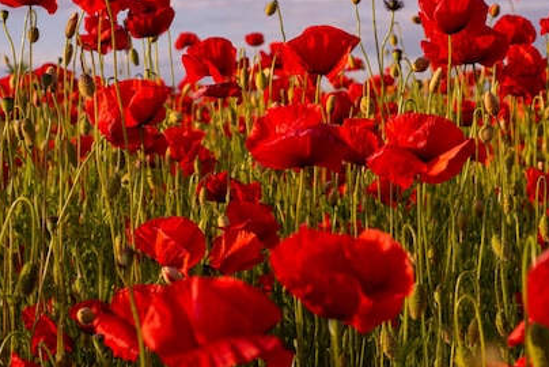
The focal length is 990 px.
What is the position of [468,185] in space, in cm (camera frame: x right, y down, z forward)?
(69, 1, 351)

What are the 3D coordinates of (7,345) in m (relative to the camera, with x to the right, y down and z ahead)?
(-0.63, 0.38, 2.39)

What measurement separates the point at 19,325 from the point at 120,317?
47.8 inches

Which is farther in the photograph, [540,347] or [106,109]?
[106,109]

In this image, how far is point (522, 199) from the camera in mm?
3502

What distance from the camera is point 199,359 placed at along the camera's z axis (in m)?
1.06

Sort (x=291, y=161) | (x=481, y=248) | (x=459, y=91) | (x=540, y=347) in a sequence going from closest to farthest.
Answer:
1. (x=540, y=347)
2. (x=291, y=161)
3. (x=481, y=248)
4. (x=459, y=91)

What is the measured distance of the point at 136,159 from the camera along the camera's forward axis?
333 cm

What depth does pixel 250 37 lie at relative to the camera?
6.93m

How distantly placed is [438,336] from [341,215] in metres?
1.40

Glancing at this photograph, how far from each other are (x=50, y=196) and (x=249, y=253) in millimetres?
1890

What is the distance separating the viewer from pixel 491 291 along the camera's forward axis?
2.78 metres

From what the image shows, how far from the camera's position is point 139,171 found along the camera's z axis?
338 centimetres

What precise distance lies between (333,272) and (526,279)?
0.28m

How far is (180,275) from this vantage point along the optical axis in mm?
1774

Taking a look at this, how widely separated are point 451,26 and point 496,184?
1.42 metres

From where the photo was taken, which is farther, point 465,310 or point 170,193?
point 170,193

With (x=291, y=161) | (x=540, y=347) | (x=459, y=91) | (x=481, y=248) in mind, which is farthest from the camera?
(x=459, y=91)

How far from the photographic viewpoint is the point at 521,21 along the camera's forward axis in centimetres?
343

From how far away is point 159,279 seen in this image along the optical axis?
7.68 ft

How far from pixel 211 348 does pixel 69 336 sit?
127 centimetres

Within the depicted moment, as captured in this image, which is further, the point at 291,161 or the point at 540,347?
the point at 291,161

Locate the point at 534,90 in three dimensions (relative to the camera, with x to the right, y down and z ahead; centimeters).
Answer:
(87, -31, 325)
